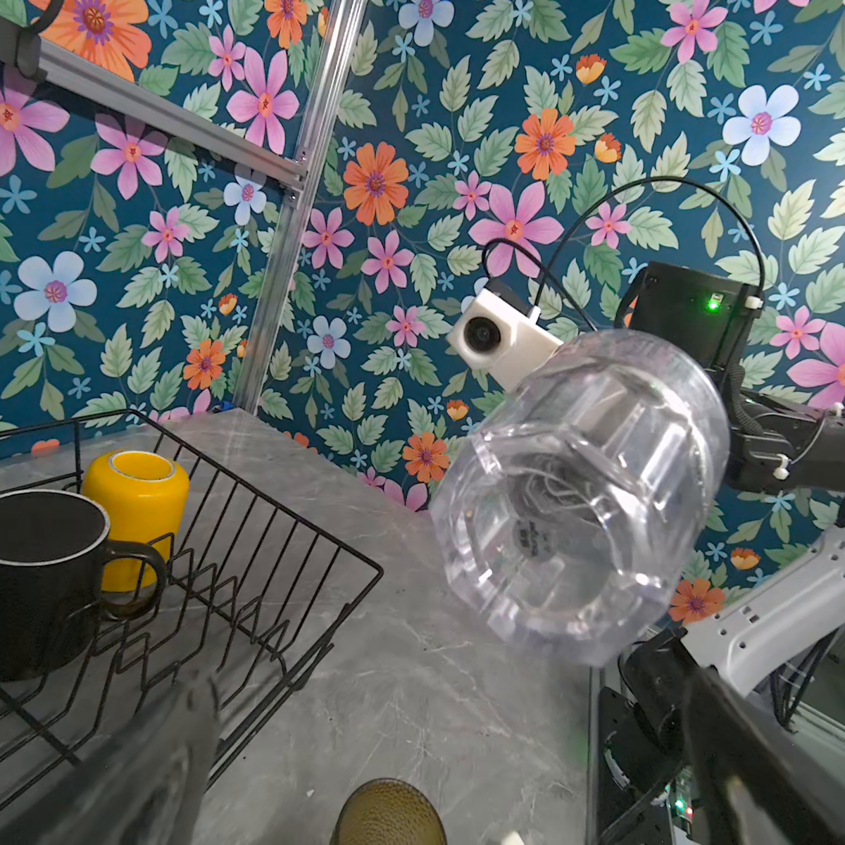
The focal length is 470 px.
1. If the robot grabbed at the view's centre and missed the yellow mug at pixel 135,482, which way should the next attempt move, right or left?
left
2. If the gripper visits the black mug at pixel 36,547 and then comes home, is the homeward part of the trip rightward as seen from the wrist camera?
yes
